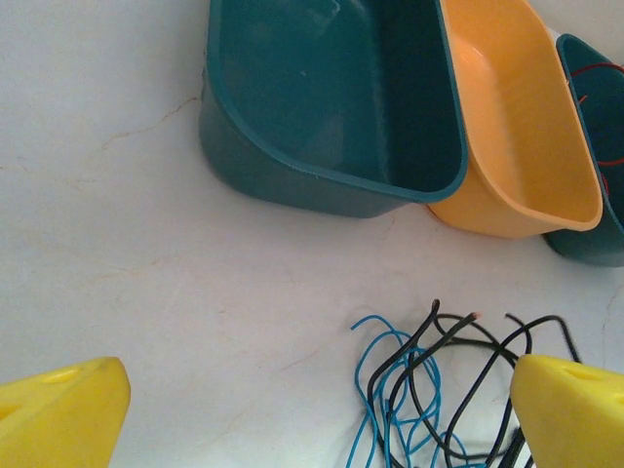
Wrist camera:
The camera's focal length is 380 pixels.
When the orange bin at (518, 136) is dragged toward the photo's centre, which side of it trails, left or right?
=> right
Is the left half of the image free of the part of the orange bin at (518, 136)?
=> yes
